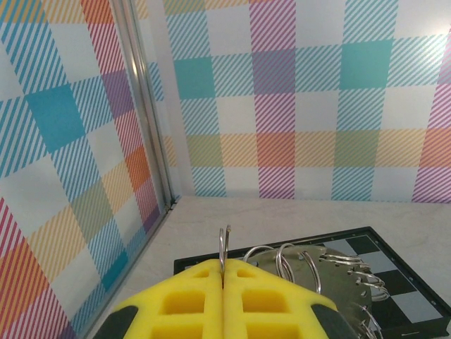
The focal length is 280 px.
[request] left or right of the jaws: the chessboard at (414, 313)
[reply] Right
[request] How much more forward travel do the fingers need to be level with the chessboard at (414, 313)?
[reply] 6.5 inches
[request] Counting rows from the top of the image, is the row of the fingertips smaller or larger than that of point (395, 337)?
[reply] Smaller
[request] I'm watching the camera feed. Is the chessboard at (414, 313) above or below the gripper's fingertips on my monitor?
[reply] Below
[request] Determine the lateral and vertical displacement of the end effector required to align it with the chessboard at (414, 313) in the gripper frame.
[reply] Right by 9.6 inches, down by 9.6 inches
